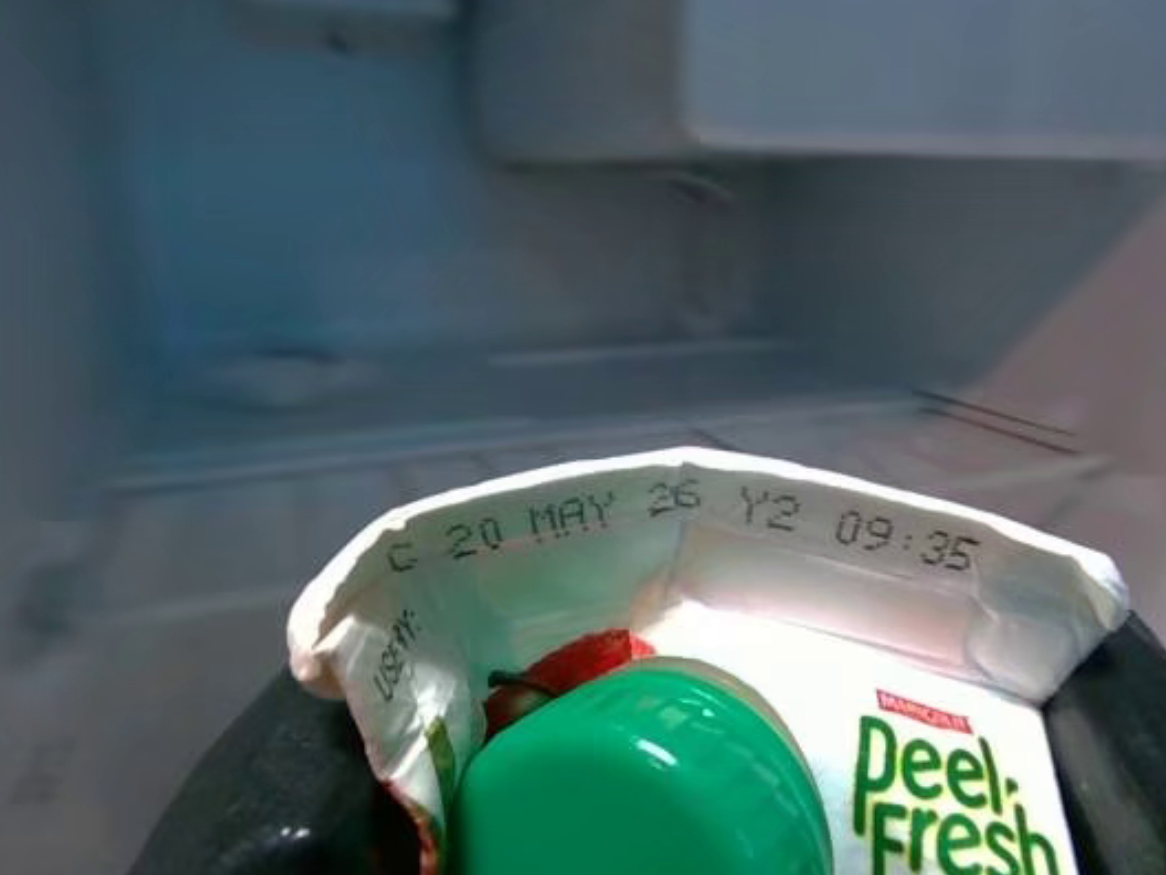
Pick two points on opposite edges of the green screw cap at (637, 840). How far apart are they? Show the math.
Actual size ≈ 2.8 cm
Edge pixels: (453, 840), (829, 840)
Size in the image = 829 - 453 = 376 px
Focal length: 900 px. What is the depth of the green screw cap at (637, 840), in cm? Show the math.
Distance from the camera = focal length * actual size / size in the image = 900 * 2.8 / 376 = 6.7 cm
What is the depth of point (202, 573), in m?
0.247
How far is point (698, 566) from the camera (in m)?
0.084
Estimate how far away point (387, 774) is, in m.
0.065
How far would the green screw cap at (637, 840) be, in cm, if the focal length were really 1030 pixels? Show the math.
Distance from the camera = focal length * actual size / size in the image = 1030 * 2.8 / 376 = 7.7 cm
